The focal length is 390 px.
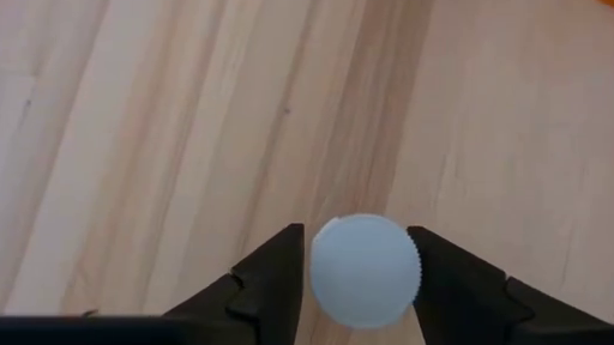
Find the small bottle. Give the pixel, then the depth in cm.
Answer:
(362, 268), 8.9 cm

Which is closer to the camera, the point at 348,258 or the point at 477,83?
the point at 348,258

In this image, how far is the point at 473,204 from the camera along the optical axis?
0.482 ft

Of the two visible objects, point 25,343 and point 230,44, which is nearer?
point 25,343

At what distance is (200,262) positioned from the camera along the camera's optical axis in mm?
157

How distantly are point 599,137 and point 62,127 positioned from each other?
0.740ft

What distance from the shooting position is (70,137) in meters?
0.177

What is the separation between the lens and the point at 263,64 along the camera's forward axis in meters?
0.171

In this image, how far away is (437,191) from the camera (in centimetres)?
15.0

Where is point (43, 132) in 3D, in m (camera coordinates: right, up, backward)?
(-0.118, 0.018, -0.179)

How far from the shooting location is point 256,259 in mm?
82

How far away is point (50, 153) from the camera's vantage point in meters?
0.176

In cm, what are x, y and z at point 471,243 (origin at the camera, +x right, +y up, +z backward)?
(6.3, -2.7, -14.4)

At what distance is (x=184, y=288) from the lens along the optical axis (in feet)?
0.512

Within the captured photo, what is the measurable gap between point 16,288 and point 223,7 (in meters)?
0.149

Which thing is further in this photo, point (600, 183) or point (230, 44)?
point (230, 44)

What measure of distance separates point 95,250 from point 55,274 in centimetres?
1.9

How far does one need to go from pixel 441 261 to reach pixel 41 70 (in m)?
0.196
